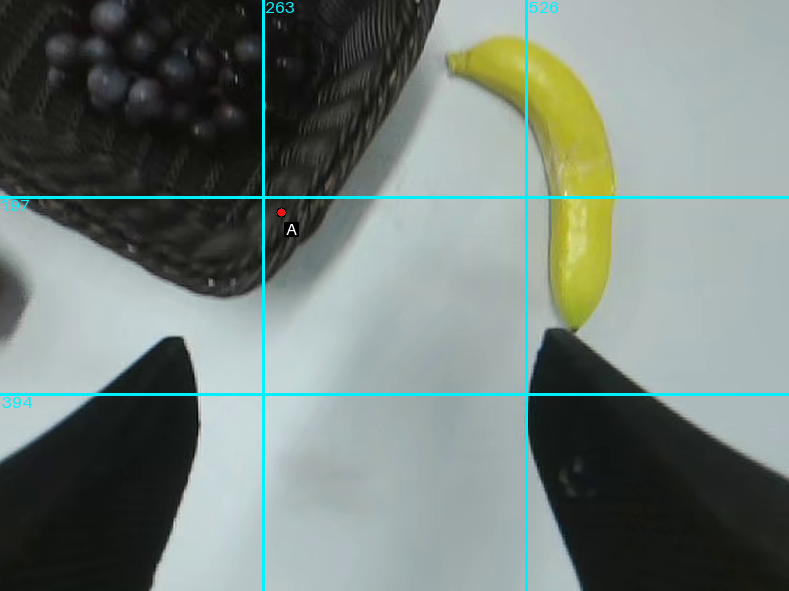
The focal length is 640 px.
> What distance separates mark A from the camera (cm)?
28.2
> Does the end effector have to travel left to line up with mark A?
Yep.
